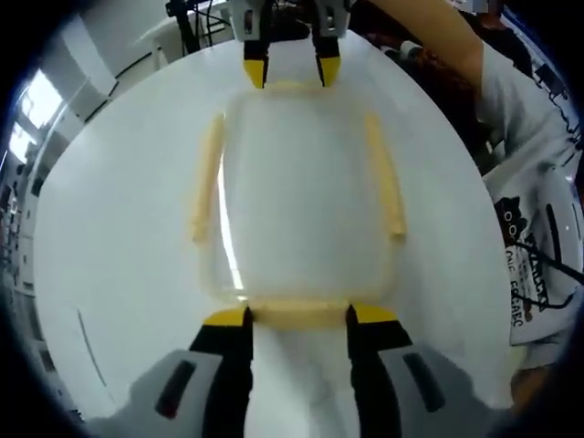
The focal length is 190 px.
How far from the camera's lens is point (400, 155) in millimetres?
154

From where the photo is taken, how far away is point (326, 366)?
106 millimetres

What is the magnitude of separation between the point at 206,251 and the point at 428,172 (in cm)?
20.5

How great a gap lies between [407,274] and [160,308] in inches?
7.88

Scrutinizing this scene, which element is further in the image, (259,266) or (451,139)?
(451,139)

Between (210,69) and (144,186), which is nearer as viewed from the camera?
(144,186)

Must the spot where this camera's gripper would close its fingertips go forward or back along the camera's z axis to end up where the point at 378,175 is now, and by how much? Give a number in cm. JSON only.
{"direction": "forward", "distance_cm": 2.3}

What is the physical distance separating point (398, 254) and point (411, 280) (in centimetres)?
2.4

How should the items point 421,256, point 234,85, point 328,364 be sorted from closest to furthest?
point 328,364, point 421,256, point 234,85

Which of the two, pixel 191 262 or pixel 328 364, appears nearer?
pixel 328 364

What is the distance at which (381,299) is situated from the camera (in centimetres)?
11.9

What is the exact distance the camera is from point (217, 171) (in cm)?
15.0

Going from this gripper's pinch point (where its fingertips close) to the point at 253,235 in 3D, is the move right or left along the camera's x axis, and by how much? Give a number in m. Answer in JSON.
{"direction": "left", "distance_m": 0.029}

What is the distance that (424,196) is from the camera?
0.14m

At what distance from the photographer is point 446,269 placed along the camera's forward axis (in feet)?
0.40

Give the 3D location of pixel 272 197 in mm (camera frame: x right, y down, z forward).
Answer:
(-19, -15, 142)

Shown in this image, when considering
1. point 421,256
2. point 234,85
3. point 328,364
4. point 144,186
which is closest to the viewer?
point 328,364

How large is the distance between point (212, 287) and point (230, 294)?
0.049 feet

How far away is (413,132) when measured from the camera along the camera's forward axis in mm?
164

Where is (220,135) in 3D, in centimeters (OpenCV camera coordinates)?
(-7.4, -7.9, 16.2)

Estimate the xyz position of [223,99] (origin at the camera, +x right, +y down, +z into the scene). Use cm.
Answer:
(-8.6, -13.8, 18.0)

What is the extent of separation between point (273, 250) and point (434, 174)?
0.540ft

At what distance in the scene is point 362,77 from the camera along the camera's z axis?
0.19 meters

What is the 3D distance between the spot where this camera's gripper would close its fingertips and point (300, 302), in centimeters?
1.0

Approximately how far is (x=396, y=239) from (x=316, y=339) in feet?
0.31

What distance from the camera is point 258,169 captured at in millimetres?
150

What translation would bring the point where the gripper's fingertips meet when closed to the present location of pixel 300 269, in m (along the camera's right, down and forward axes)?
(0.005, -0.016, 0.003)
